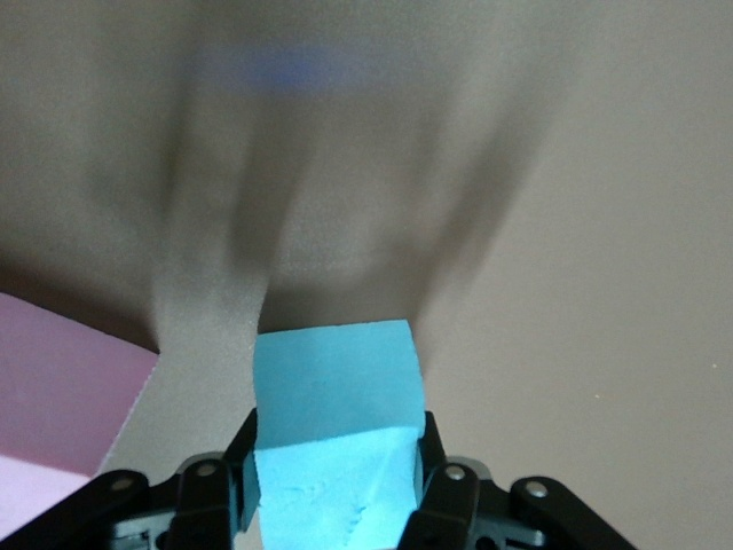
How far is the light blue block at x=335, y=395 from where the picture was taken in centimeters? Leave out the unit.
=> 14.6
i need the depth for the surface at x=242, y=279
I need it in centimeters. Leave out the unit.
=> 16.7
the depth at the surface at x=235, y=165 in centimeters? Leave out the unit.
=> 14.7
